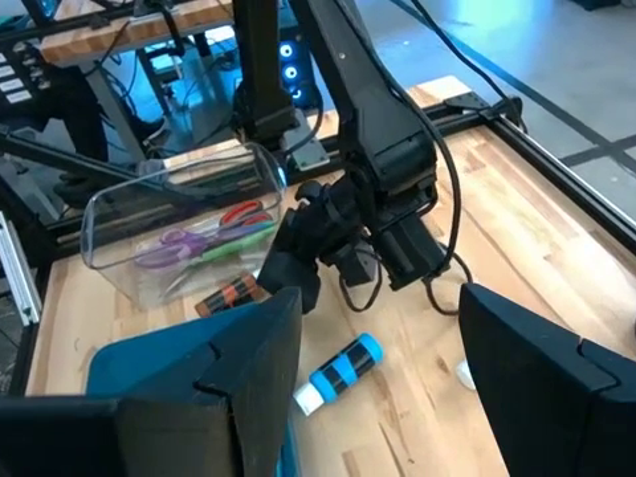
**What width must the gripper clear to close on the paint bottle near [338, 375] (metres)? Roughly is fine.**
0.03 m

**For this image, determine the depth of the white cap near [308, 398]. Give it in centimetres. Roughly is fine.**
42 cm

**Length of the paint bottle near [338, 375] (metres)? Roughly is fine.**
0.10 m

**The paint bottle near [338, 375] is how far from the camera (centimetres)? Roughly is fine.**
43 cm

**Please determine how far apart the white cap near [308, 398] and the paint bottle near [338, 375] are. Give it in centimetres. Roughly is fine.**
4 cm

